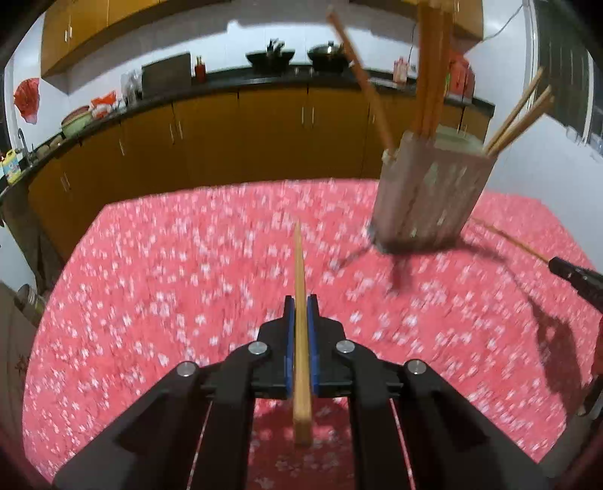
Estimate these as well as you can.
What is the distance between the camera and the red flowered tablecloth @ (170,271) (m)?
0.242 m
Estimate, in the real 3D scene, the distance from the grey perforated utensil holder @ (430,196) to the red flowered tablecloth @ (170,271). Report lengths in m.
0.303 m
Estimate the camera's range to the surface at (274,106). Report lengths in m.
1.117 m
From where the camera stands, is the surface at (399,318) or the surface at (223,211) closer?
The surface at (399,318)
